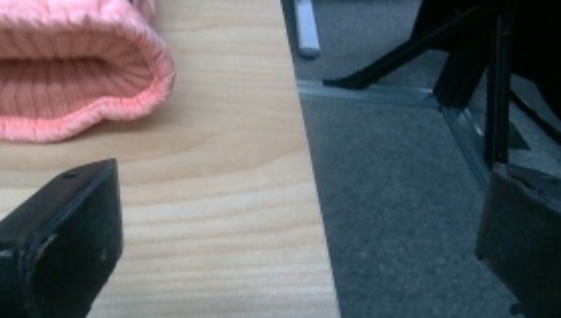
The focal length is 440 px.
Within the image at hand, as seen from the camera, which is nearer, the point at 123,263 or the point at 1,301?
the point at 1,301

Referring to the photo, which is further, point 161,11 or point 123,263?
point 161,11

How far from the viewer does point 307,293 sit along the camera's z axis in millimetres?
137

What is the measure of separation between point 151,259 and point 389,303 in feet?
2.46

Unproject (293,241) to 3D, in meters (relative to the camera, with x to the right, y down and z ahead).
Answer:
(0.004, 0.029, 0.151)

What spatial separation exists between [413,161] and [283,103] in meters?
0.96

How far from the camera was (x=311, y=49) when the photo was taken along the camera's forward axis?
53.74 inches

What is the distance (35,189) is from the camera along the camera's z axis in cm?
15.1

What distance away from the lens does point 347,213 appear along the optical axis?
94.9 centimetres

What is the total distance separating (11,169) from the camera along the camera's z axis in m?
0.16

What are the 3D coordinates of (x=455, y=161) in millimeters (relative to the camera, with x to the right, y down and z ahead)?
(445, 6, 1135)

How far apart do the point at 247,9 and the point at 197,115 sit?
11.5cm

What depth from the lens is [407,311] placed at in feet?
2.62

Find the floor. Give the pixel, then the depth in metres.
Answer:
(389, 255), 0.884 metres

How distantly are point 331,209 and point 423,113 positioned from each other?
0.50m

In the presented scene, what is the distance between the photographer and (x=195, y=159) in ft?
0.57

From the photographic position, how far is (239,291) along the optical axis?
0.440 ft

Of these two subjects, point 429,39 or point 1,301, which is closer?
point 1,301
